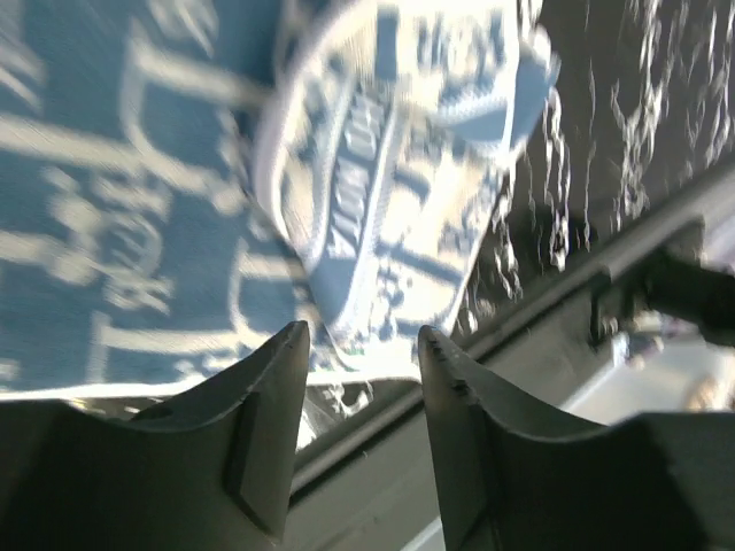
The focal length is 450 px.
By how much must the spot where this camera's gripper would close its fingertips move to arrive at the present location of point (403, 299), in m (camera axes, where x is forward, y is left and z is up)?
(0.118, -0.022, 0.008)

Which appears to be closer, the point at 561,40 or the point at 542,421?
the point at 542,421

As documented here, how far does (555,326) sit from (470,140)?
22.5 centimetres

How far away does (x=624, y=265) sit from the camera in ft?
1.404

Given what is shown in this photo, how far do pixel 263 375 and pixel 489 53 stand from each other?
0.604ft

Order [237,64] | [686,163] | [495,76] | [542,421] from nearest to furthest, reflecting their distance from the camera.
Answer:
[542,421]
[237,64]
[495,76]
[686,163]

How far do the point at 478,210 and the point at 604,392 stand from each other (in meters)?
0.340

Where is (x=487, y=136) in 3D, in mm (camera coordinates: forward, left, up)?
(231, -61, 75)

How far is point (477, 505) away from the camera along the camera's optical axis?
7.6cm

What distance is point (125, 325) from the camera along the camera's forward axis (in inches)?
7.66

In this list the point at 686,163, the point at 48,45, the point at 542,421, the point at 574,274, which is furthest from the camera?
the point at 686,163

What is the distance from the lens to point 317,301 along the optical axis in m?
0.220

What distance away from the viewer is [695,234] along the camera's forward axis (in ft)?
1.582

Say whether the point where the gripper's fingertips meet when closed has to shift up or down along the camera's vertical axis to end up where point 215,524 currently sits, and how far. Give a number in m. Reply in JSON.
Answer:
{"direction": "down", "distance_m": 0.020}

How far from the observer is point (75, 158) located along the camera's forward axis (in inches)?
6.58

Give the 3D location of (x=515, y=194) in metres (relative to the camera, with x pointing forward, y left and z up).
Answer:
(0.314, -0.102, 0.060)

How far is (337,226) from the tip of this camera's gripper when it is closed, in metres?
0.077

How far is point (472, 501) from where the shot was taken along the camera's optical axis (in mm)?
78

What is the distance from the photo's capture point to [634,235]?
0.431 meters

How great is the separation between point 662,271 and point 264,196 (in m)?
0.415

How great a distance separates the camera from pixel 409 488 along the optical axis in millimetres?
341

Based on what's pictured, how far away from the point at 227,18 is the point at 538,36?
20.0cm

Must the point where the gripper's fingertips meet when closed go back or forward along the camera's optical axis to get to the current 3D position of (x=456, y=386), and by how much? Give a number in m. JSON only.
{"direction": "back", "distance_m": 0.055}

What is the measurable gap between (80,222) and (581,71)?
1.069 feet

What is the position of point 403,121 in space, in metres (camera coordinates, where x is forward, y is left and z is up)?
(0.228, -0.018, 0.081)

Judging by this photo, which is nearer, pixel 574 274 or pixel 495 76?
pixel 495 76

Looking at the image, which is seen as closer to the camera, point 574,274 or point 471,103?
point 471,103
